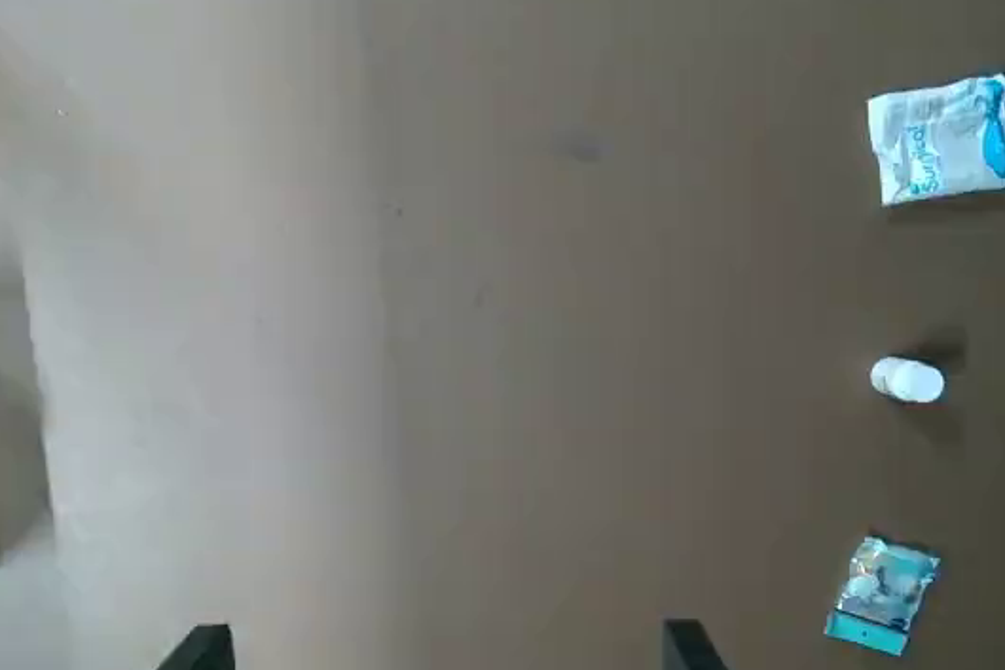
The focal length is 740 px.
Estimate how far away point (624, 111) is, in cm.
61.3
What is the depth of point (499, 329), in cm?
63.7
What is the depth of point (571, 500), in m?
0.655
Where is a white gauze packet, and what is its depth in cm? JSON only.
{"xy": [941, 139], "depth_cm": 60.4}
